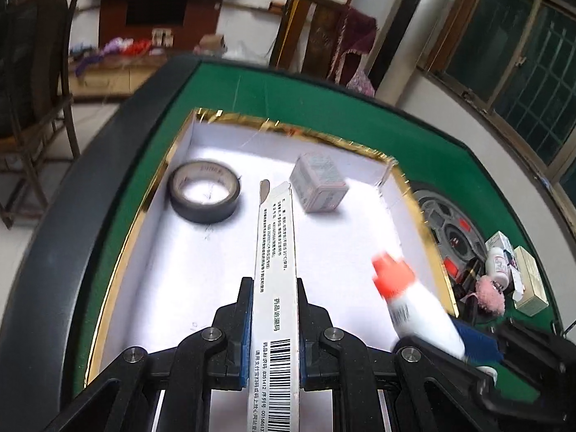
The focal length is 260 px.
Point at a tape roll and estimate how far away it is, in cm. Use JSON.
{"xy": [198, 212], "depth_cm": 17.8}
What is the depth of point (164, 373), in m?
0.063
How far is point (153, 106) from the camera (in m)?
0.270
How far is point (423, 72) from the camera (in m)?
1.485
